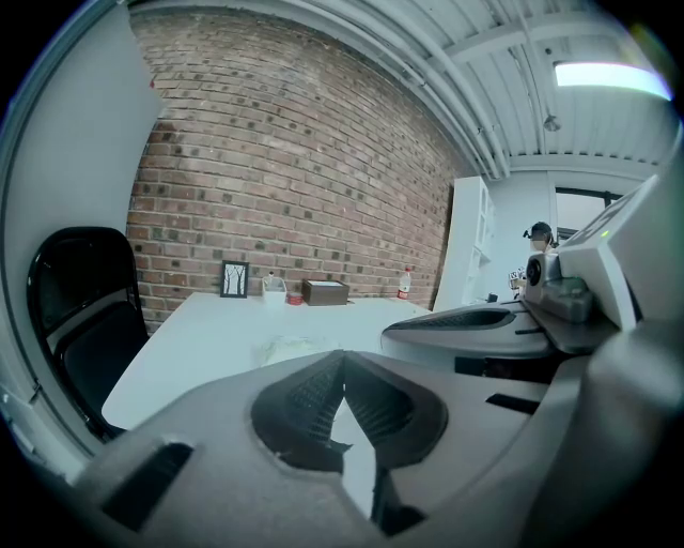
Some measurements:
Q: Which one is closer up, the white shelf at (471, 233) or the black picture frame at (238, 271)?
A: the black picture frame
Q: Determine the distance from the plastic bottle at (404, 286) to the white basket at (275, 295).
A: 71.7 cm
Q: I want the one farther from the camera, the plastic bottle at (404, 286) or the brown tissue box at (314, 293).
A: the plastic bottle
